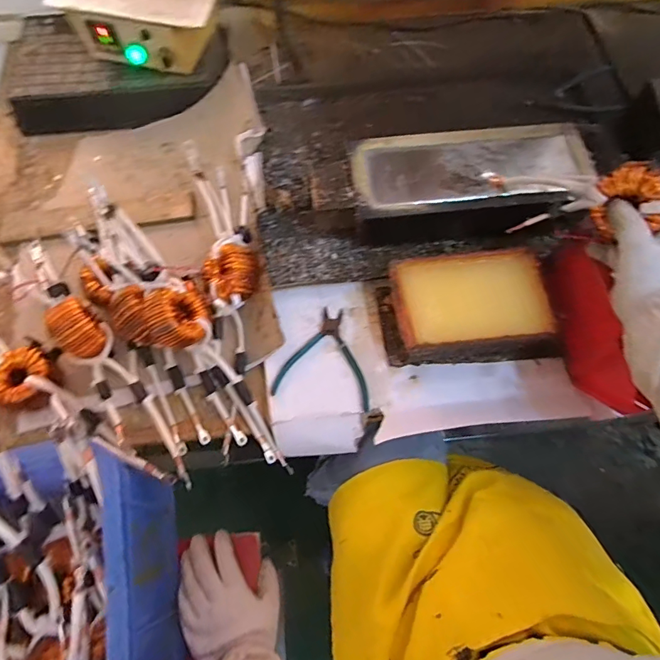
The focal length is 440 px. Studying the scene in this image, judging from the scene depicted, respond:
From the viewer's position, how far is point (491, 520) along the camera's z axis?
0.50m

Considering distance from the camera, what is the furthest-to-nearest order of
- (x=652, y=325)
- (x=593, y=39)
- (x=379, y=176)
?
1. (x=593, y=39)
2. (x=379, y=176)
3. (x=652, y=325)

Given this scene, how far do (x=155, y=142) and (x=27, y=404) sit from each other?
0.47 m

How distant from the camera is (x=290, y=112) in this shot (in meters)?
0.79

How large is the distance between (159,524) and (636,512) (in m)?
1.23

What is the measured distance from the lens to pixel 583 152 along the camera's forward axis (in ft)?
2.12

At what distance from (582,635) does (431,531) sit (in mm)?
162

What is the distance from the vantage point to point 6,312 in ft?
2.13

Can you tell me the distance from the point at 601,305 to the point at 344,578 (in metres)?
0.44

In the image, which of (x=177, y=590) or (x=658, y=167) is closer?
(x=658, y=167)

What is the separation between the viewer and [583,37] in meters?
0.89

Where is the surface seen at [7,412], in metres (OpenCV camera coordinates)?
(-0.432, 0.110, 0.595)

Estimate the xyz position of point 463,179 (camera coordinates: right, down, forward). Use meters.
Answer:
(0.189, -0.213, 0.629)

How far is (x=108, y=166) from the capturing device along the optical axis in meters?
0.74

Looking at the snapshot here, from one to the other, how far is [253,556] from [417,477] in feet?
0.77

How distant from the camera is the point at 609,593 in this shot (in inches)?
17.31

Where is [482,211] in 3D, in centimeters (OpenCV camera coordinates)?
(21.5, -16.7, 62.6)

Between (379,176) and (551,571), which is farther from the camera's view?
(379,176)

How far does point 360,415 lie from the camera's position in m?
0.57

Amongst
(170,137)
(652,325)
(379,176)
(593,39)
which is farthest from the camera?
(593,39)

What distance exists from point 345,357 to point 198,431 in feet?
0.71

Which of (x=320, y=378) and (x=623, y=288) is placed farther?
(x=320, y=378)

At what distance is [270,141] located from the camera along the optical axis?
752 millimetres
